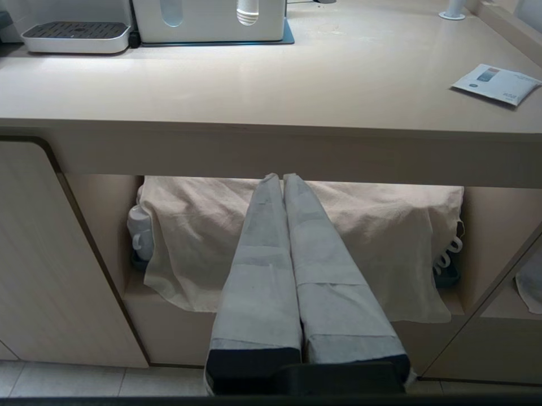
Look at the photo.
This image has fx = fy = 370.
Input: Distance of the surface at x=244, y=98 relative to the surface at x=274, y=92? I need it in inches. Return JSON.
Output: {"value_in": 2.0}
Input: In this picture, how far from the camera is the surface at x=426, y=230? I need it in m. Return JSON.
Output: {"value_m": 0.814}
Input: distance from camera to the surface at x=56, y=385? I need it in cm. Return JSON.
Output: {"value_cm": 108.3}
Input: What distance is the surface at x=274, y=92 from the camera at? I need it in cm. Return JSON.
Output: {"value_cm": 57.6}
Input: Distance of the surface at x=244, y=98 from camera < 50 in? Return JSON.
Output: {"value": true}
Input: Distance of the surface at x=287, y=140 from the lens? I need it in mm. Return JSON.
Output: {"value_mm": 525}
